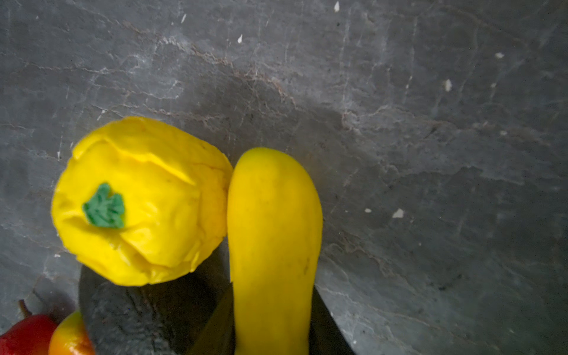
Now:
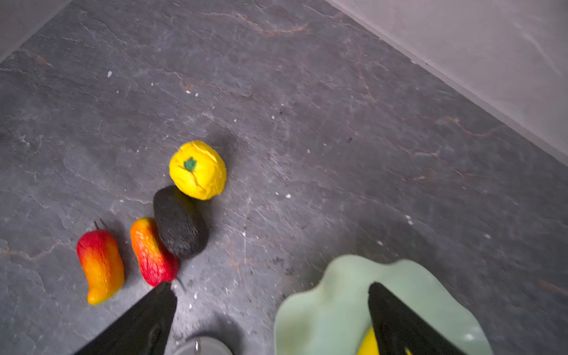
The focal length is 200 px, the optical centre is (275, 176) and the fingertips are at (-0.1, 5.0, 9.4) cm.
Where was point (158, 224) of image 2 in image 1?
[93, 347]
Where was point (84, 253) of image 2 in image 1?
out of view
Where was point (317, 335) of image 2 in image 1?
out of view
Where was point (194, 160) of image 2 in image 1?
[115, 193]
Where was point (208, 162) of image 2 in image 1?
[162, 191]
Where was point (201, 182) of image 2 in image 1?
[158, 259]
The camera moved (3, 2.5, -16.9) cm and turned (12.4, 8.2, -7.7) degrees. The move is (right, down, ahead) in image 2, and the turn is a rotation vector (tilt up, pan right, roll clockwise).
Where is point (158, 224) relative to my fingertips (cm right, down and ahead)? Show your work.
In image 1: (93, 347)
Lens distortion: small
Corrected for the turn = (93, 347) rotated by (-12.4, -8.2, 7.7) degrees = (-73, 447)
Parallax in x = -73 - 158 = -231 px
Pixels from centre = -73 - 275 = -348 px
Depth = (focal length × move right - pixels from centre × move ahead) / parallax = (200 × 3 - (-348) × (-16.9)) / (-231) = (600 - 5881.2) / (-231) = -5281.2 / (-231) = 22.9 cm
Right of the camera ≈ -13.5 cm
Down from the camera ≈ 5.2 cm
Offset = (right, down, depth) - fingertips = (-13.5, 5.2, 22.9) - (-0.1, 5.0, 9.4) = (-13.4, 0.2, 13.5) cm
Between the fingers? no
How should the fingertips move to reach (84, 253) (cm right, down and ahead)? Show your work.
In image 1: out of view, so can't triangulate
Estimated depth ≈ 23.6 cm
Right of the camera ≈ -22.6 cm
Down from the camera ≈ 8.5 cm
Offset = (right, down, depth) - fingertips = (-22.6, 8.5, 23.6) - (-0.1, 5.0, 9.4) = (-22.5, 3.5, 14.2) cm
Between the fingers? no
